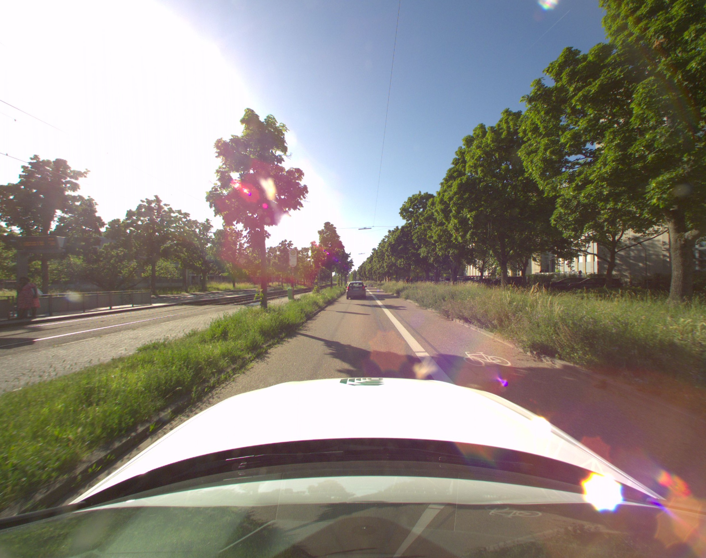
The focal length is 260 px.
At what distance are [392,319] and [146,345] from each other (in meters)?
7.52

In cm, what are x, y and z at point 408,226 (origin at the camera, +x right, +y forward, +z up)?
(808, 4250, 816)

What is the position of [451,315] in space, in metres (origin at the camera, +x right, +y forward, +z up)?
(3.41, 9.59, -1.37)

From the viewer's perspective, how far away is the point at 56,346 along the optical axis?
5772 mm

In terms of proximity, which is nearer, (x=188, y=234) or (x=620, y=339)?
(x=620, y=339)

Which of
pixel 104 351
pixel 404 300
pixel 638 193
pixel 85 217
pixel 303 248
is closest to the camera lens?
pixel 104 351

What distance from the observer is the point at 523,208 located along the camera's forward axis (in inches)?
644

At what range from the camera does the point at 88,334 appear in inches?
313

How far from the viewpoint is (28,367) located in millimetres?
4439

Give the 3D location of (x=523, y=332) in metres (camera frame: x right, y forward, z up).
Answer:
(3.32, 5.32, -1.10)

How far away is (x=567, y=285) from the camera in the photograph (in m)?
28.8

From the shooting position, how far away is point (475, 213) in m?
16.6

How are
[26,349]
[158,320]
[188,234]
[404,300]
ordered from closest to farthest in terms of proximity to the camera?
[26,349]
[158,320]
[404,300]
[188,234]

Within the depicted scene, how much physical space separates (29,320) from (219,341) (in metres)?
10.6

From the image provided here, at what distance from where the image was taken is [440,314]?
1034 centimetres

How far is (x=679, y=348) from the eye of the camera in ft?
10.4

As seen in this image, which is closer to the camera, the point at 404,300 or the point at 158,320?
the point at 158,320

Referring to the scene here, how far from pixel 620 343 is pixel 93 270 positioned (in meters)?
44.4

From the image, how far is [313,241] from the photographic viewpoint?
785 inches

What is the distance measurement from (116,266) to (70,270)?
4.29 metres

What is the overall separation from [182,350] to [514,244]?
23.9 metres

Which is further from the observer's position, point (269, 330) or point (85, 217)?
point (85, 217)

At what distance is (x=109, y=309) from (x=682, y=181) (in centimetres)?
2452
